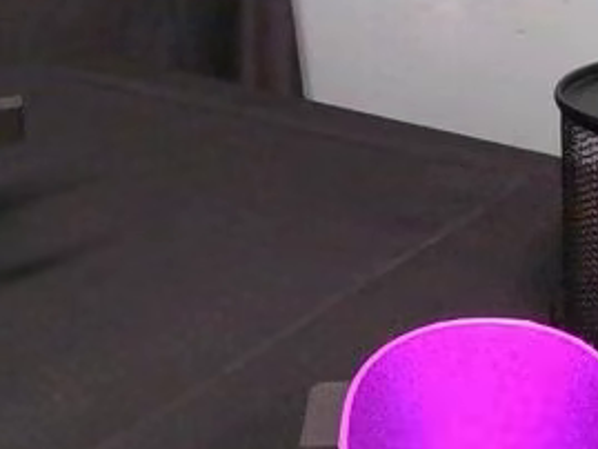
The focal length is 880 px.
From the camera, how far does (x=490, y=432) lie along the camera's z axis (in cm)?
17.2

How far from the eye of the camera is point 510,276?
1.275ft

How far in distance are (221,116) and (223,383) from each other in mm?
336

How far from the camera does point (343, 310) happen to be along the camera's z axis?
381 mm

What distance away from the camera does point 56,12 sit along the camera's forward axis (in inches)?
36.15

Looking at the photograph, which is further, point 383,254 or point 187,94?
point 187,94

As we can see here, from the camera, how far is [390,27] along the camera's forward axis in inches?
38.31

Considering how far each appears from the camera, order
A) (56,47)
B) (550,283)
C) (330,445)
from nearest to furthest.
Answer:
(330,445), (550,283), (56,47)

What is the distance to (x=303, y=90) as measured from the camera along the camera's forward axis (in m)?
1.115

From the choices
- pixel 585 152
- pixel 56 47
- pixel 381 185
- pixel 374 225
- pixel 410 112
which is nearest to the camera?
pixel 585 152

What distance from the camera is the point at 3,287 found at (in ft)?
1.445

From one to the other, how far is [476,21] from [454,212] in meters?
0.470

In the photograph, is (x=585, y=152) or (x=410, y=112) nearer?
(x=585, y=152)

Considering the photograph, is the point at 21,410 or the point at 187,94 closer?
the point at 21,410

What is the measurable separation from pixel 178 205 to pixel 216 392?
18.5 cm

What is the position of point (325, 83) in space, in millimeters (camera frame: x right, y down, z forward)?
(35, -178, 1099)

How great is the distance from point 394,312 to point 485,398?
0.205m

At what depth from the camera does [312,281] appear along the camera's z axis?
1.338 feet

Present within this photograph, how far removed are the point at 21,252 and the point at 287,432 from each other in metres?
0.221

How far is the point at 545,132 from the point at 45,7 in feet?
1.711

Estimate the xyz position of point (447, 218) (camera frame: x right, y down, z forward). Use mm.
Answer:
(77, -3, 449)

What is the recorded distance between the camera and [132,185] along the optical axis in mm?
543

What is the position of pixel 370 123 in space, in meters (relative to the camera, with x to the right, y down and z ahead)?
(0.049, -0.069, 0.597)
